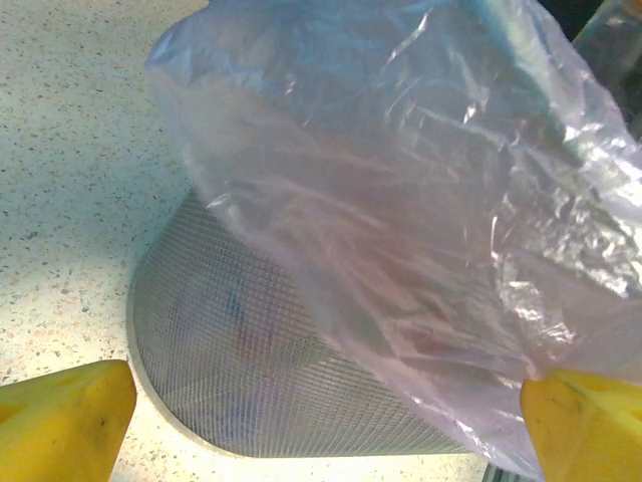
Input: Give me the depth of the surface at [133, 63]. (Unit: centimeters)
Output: Approximately 38.7 centimeters.
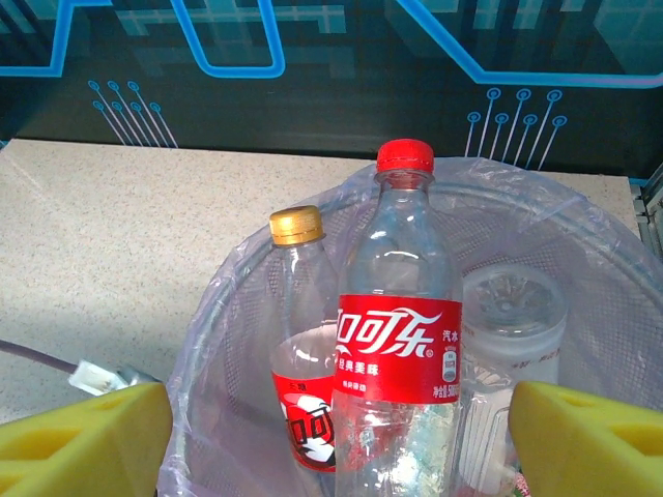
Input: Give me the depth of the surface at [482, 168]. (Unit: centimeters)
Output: Approximately 25.0 centimeters.
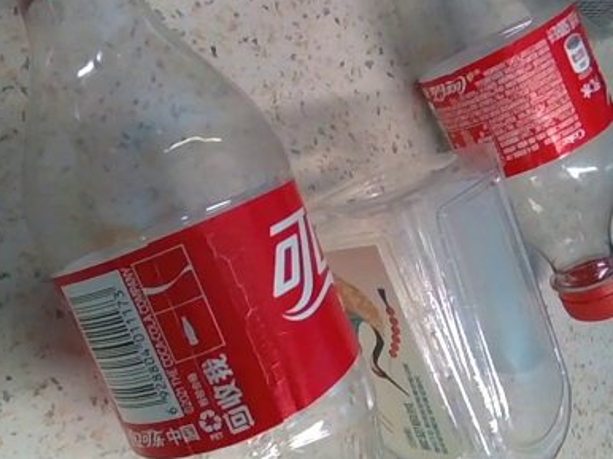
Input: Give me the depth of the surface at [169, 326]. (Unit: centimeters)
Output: Approximately 12.1 centimeters.
